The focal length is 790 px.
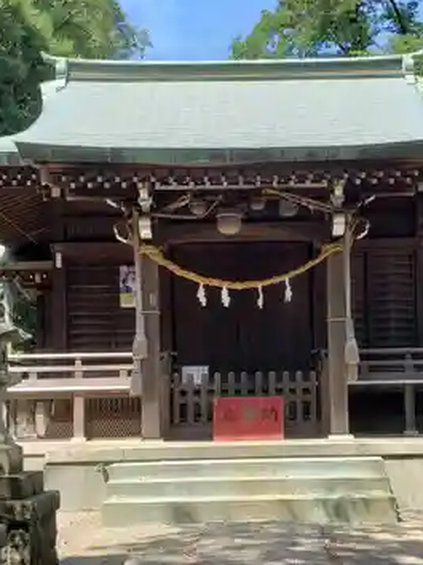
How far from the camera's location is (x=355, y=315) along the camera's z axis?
1280 cm

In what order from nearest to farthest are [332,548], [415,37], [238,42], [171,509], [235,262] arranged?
1. [332,548]
2. [171,509]
3. [235,262]
4. [415,37]
5. [238,42]

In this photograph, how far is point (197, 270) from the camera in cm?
1310

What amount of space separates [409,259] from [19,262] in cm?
669

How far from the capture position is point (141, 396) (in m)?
10.9

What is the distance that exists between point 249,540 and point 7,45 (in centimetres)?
2873

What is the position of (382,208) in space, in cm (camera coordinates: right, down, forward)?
(278, -119, 1284)

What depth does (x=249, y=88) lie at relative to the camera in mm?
15780

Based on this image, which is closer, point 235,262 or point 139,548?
point 139,548

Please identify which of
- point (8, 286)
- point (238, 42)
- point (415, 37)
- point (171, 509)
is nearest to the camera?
point (171, 509)

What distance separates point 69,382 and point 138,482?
2904 millimetres

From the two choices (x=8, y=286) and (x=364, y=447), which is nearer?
(x=364, y=447)

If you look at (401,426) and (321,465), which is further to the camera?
(401,426)

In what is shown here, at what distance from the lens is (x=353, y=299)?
1285 centimetres

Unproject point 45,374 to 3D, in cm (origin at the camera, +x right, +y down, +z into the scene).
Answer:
(-264, 147, 1261)

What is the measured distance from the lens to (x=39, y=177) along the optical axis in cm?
1108

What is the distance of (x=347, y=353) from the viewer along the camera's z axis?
10.5m

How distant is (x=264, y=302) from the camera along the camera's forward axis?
1313 cm

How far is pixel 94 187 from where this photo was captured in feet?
35.3

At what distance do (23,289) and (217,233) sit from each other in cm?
638

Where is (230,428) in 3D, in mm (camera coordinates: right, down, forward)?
(258, 1983, 10535)

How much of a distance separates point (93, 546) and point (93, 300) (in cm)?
610

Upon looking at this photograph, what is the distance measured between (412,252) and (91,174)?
543cm
